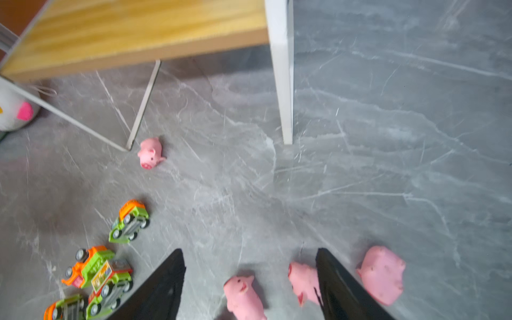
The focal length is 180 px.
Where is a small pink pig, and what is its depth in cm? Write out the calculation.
Location: (244, 302)
Opposite edges: (227, 305), (257, 295)
Size in the image = √((257 − 227)² + (305 − 295)²) = 32 px
True size ≈ 3.2 cm
Depth = focal length × true size ÷ size in the image = 180 × 3.2 ÷ 32 = 18.0 cm
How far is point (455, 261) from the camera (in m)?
0.175
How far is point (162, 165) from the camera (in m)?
0.295
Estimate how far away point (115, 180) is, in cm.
30.5
